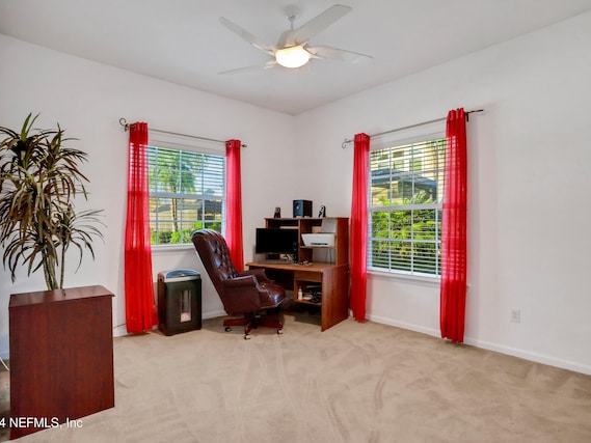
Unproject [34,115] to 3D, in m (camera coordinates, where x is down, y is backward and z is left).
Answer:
(-0.97, -3.12, 2.38)

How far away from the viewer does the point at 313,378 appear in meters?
2.60

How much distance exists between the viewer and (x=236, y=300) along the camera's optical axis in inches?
137

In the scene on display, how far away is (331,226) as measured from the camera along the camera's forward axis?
444 centimetres

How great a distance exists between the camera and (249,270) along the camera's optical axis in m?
4.29

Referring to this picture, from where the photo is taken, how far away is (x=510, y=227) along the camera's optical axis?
3.01 m

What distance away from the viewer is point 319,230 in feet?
14.7

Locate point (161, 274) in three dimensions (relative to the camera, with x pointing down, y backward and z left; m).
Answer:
(0.58, -3.76, 1.48)

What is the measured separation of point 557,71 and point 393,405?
9.63 feet

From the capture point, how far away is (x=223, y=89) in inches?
163

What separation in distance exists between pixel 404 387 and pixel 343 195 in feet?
8.21

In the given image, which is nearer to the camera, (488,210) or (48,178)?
(48,178)

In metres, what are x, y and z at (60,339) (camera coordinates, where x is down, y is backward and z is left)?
(0.71, -2.06, 1.41)

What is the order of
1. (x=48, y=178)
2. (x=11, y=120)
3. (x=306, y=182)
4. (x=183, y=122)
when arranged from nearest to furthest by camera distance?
(x=48, y=178)
(x=11, y=120)
(x=183, y=122)
(x=306, y=182)

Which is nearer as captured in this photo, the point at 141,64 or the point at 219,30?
the point at 219,30

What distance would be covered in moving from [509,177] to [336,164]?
206 centimetres

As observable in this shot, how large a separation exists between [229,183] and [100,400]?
2728 millimetres

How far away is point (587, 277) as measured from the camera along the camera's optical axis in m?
2.62

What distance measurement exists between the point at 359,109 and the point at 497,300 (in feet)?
8.63

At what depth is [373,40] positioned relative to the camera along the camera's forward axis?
9.87 ft

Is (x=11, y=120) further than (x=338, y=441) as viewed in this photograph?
Yes

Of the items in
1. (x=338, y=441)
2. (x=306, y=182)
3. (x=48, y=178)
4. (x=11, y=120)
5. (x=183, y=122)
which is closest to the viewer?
(x=338, y=441)

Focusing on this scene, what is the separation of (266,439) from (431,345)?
2005mm
